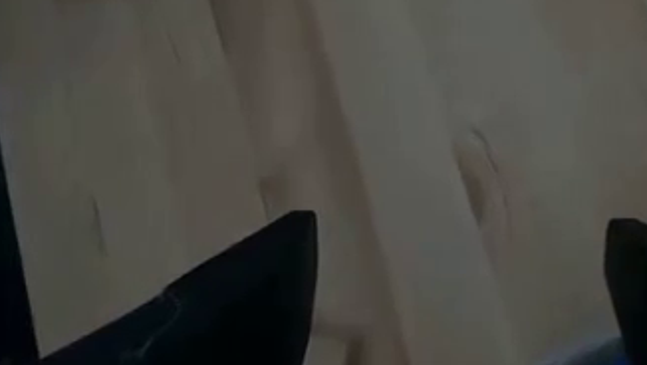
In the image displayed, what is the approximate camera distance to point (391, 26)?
27.8 cm

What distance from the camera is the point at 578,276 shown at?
243 millimetres

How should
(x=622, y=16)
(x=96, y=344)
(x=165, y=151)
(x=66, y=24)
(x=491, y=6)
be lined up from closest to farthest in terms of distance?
(x=96, y=344)
(x=622, y=16)
(x=491, y=6)
(x=165, y=151)
(x=66, y=24)

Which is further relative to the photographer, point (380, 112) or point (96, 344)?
point (380, 112)

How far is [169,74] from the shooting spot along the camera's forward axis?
0.329 m

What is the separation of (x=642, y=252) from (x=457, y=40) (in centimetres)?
19.0

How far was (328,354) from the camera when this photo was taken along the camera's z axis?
0.286m

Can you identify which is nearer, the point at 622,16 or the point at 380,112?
the point at 622,16

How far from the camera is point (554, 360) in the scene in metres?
0.246

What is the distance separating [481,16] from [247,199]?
0.443 feet

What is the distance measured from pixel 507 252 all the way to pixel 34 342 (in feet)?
0.825

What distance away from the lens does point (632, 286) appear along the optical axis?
0.093 metres

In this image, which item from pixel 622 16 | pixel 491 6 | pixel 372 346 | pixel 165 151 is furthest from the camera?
pixel 165 151

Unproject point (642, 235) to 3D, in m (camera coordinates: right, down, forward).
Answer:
(0.048, 0.008, 0.092)

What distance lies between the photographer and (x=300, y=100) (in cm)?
29.7

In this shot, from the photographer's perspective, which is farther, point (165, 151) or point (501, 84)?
point (165, 151)

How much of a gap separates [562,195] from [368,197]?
3.25 inches

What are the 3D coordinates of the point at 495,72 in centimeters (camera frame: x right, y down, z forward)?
(7.1, -4.5, 25.8)

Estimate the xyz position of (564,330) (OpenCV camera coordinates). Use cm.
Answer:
(9.3, 5.7, 24.5)

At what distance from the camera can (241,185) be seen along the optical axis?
0.310m

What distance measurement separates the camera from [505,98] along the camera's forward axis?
256 millimetres

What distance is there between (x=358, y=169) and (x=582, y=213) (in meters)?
0.096
